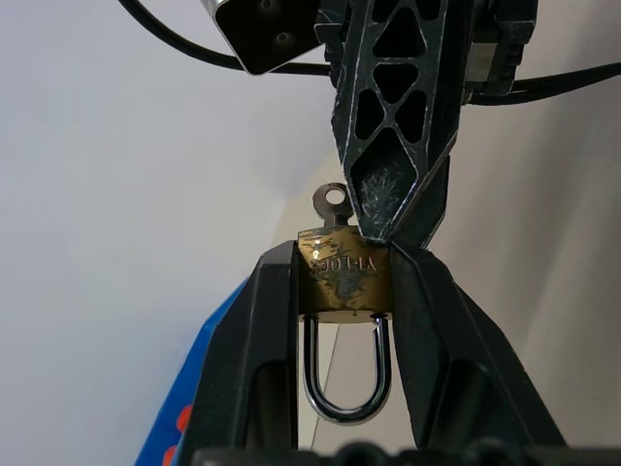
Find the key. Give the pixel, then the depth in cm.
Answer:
[336,202], 9.7 cm

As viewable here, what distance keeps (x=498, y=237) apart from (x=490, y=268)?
0.020 meters

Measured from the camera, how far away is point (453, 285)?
0.237ft

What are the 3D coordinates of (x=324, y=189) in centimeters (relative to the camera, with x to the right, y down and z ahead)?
(0.4, -1.1, 9.7)

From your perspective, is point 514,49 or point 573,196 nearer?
point 514,49

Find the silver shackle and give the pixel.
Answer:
(347, 387)

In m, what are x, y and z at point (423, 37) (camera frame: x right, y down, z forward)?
(0.024, -0.042, 0.080)

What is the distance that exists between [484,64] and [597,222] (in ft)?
0.350

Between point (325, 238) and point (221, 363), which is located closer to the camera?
point (221, 363)

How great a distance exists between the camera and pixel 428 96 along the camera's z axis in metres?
0.078

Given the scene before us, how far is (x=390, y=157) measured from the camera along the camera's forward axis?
3.41 inches

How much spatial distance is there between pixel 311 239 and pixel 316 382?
3.5cm

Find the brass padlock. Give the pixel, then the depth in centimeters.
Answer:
[343,277], 8.7 centimeters

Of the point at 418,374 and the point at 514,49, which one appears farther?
the point at 514,49

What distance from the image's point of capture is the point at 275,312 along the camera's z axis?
0.068 metres

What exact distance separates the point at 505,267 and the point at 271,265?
0.537ft

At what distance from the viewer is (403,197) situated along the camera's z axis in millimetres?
87

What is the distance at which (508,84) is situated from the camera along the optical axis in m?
0.119

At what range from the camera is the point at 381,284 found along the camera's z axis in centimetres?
8.7

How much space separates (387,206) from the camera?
0.090 meters
